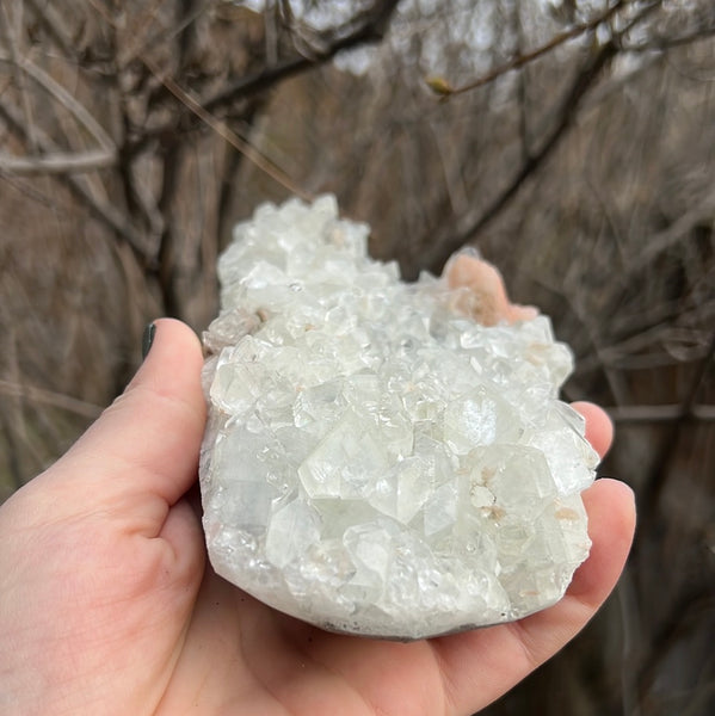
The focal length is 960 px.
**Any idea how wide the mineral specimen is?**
3.6 inches

